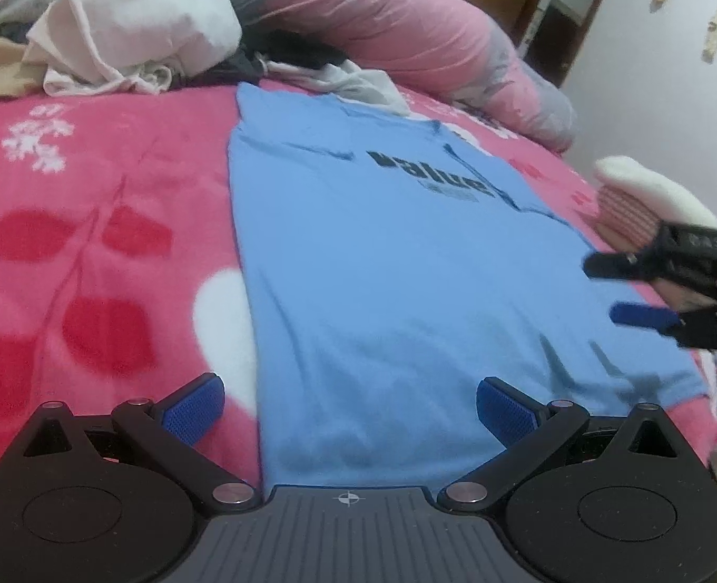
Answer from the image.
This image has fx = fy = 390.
If I'm looking through this camera, how far away is the spot at pixel (303, 70), in mm? Answer: 569
Looking at this photo, what's the depth of the spot at pixel (71, 193), in mm? Answer: 195
Find the distance between the spot at pixel (205, 95) and the camera. In mm, please. Answer: 445
Guess how far the pink floral blanket at (85, 214) is from the lens. In mm, please. Answer: 187
